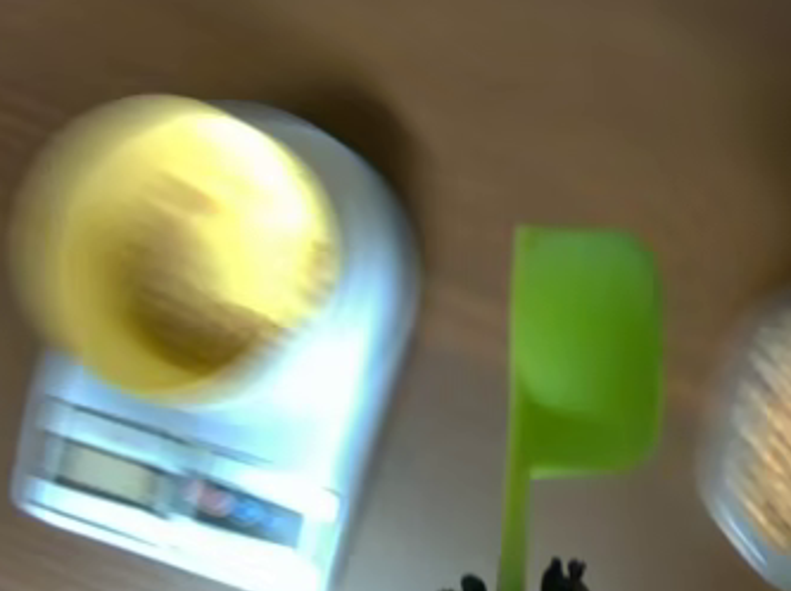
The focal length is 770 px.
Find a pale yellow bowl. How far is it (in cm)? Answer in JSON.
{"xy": [146, 141], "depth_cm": 32.2}
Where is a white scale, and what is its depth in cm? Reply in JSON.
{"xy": [212, 485], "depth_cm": 36.8}
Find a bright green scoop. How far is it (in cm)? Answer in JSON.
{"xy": [587, 323], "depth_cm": 11.0}
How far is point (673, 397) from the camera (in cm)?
37.7
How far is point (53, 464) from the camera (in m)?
0.374
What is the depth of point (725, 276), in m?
0.377
